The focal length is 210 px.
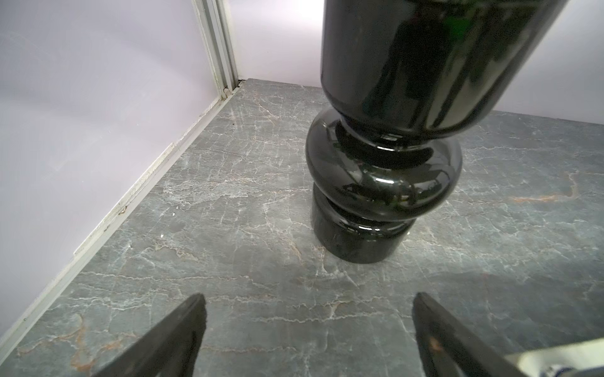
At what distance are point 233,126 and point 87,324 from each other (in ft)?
0.810

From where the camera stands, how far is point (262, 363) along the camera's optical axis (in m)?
0.145

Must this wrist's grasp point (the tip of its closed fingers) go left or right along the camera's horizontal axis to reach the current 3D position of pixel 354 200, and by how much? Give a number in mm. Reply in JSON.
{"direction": "right", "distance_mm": 29}

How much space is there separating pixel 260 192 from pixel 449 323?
0.197m

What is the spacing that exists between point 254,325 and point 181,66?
0.361 metres

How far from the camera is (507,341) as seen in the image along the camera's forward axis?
0.156 m

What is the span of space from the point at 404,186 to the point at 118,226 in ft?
0.853

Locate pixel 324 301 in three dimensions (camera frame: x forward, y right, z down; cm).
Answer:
(17.0, 1.6, 8.7)

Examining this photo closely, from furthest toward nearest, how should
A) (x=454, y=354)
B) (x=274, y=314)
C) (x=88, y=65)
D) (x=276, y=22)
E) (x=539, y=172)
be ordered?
(x=276, y=22)
(x=539, y=172)
(x=88, y=65)
(x=274, y=314)
(x=454, y=354)

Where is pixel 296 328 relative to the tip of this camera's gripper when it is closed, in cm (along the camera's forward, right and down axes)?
(6.3, -0.6, 4.9)

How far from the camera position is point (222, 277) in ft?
0.594

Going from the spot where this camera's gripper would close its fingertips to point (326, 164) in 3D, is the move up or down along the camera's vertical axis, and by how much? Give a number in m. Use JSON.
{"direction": "up", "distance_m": 0.063}

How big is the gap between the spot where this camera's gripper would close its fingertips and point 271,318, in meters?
0.084

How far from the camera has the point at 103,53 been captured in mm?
231

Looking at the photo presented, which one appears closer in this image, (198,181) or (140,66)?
(198,181)

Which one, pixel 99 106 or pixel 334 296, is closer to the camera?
pixel 334 296

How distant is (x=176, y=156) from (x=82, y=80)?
4.20 inches

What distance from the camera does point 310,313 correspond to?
0.540ft

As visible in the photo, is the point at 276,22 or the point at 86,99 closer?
the point at 86,99

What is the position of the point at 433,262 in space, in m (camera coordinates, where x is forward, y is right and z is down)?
(0.192, 0.117, 0.065)

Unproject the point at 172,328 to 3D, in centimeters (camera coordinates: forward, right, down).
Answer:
(7.4, -4.6, 4.7)

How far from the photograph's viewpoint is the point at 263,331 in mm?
157

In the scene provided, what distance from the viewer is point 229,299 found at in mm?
170

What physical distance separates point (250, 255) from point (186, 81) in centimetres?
30.3

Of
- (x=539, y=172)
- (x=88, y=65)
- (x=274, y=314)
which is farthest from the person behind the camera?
(x=539, y=172)

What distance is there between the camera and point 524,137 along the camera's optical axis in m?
0.311

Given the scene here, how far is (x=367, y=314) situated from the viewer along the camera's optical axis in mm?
165
